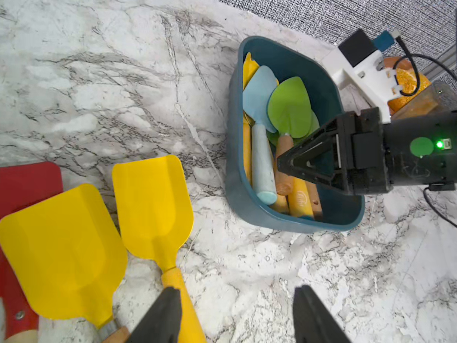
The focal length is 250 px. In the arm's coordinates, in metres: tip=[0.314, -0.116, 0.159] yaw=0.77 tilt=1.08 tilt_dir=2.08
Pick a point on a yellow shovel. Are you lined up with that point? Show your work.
Yellow shovel: at (152, 206)
Spot straight below the gripper: (156, 308)
Error right in the image ~ -0.020 m
Error up in the image ~ 0.075 m
Image right, in the arm's axes = (cos(yaw), sin(yaw)) = (cos(0.77), sin(0.77)) = (0.718, 0.696)
Image up, in the arm's axes = (-sin(yaw), cos(yaw)) = (-0.696, 0.718)
Move = error right * image right + error up * image up = -0.020 * (0.718, 0.696) + 0.075 * (-0.696, 0.718) = (-0.067, 0.040) m
Goal = tip + move = (0.314, -0.116) + (-0.067, 0.040) = (0.247, -0.076) m
Length of the move = sqrt((-0.067)**2 + 0.040**2) = 0.078 m
Lined up (within 0.02 m)? 0.078 >= 0.02, so no
